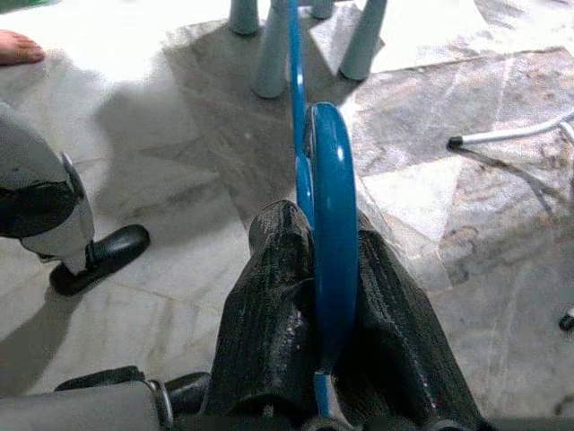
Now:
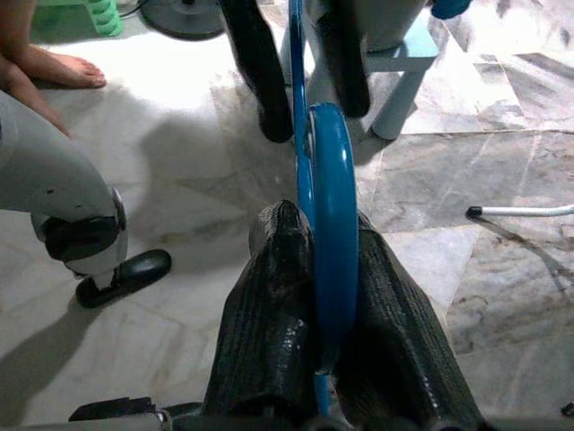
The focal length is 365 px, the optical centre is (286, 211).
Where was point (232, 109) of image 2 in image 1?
[190, 69]
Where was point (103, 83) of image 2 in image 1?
[42, 57]
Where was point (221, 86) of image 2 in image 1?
[174, 45]
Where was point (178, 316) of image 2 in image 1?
[164, 290]
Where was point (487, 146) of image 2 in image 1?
[460, 75]
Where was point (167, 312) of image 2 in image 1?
[152, 288]
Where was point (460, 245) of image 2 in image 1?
[445, 178]
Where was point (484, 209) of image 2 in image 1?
[464, 139]
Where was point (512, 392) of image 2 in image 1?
[510, 313]
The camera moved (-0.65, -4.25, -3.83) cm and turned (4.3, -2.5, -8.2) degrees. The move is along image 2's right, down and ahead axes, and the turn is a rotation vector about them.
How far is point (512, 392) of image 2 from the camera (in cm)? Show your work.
Same point in image 1: (510, 313)
Lens distortion: small
Without the rotation = (510, 313) rotated by (-4.3, 2.5, 8.2) degrees = (519, 381)
Shift in y = 381 − 392 = -11 px
Pixels from centre = 381 − 211 = 170 px
Depth = (focal length × move down − pixels from centre × move ahead) / shift = (365 × (-4.25) − 170 × (-3.83)) / (-11) = (-1551.25 − (-651.1)) / (-11) = -900.15 / (-11) = 81.8 cm
